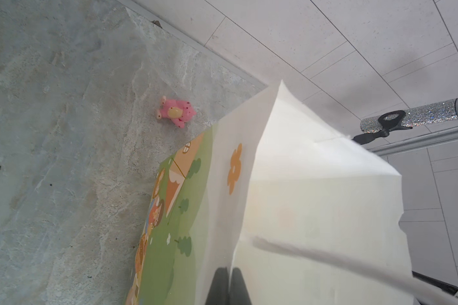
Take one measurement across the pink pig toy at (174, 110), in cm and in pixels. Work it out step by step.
Real size ≈ 5.2 cm
Opposite edges: (162, 106), (192, 117)
Size in pixels = sqrt((192 - 162)^2 + (117 - 106)^2) = 32 px
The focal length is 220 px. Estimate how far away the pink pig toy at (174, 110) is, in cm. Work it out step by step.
Depth = focal length * real size / size in pixels = 220 * 5.2 / 32 = 35.8 cm
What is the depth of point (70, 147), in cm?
28.7
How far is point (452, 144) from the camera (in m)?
0.707
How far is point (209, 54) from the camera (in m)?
0.469
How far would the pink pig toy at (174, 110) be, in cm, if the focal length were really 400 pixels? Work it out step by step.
Depth = focal length * real size / size in pixels = 400 * 5.2 / 32 = 65.0 cm
